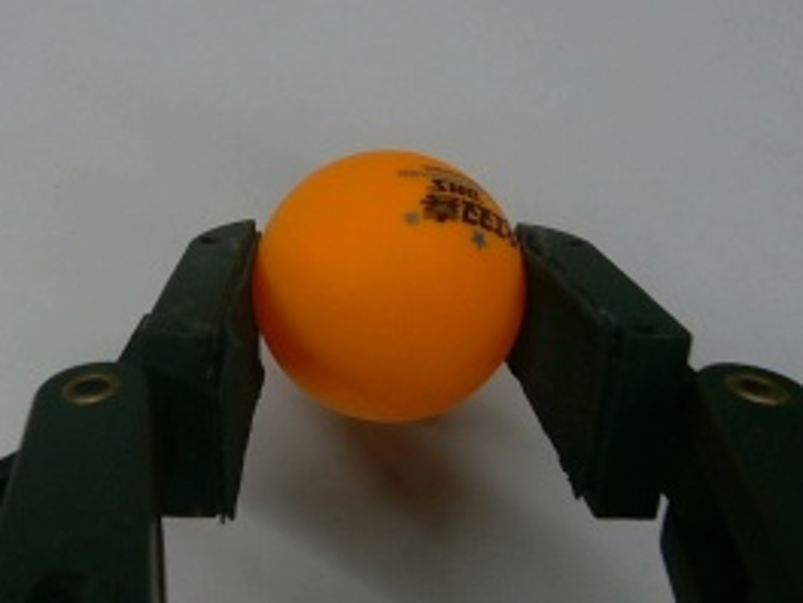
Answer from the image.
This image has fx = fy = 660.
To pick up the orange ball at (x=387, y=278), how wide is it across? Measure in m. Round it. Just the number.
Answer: 0.04
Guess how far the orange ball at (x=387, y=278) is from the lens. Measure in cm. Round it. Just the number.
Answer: 8
